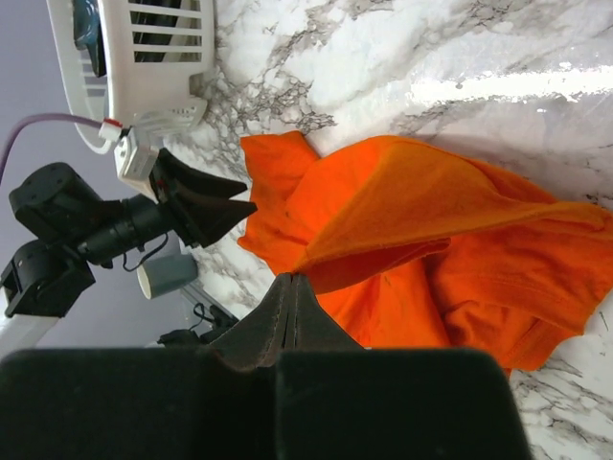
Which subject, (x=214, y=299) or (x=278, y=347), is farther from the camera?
(x=214, y=299)

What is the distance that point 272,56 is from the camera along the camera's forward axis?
458 millimetres

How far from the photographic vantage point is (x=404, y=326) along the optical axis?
0.324m

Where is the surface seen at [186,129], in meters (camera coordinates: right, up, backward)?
(-0.212, 0.176, -0.648)

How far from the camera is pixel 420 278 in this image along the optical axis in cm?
31.3

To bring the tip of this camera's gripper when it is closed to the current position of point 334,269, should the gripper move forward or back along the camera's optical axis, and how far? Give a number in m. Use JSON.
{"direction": "forward", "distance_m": 0.045}

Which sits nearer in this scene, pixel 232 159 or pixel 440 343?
pixel 440 343

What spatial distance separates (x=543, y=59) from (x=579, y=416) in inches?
10.19

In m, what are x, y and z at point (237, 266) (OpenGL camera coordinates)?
(-0.131, -0.063, -0.683)

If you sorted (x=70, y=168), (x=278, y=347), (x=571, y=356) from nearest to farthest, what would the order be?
1. (x=278, y=347)
2. (x=571, y=356)
3. (x=70, y=168)

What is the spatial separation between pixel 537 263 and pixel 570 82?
120mm

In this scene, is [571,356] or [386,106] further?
[386,106]

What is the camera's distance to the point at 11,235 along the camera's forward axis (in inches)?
28.34

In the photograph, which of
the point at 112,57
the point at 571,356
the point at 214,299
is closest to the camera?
the point at 571,356

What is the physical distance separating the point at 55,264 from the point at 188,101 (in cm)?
30.0

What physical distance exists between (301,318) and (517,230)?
0.233 m

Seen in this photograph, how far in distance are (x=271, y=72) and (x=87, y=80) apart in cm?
44.3

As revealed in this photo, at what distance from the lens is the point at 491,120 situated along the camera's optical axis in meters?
0.278

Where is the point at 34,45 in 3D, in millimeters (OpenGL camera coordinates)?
(-496, 337, -672)

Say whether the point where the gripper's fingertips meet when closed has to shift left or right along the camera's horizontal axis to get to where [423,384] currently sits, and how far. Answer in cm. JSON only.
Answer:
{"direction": "right", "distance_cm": 1.6}

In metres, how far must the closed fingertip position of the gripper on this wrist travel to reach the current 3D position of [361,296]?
0.244

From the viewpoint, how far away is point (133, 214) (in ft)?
1.415

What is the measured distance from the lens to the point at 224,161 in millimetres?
620

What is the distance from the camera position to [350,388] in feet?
0.105

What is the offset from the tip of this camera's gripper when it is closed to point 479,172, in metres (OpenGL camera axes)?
(0.125, 0.061, -0.111)

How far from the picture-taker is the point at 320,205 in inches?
16.93

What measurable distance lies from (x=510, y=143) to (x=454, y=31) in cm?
9.6
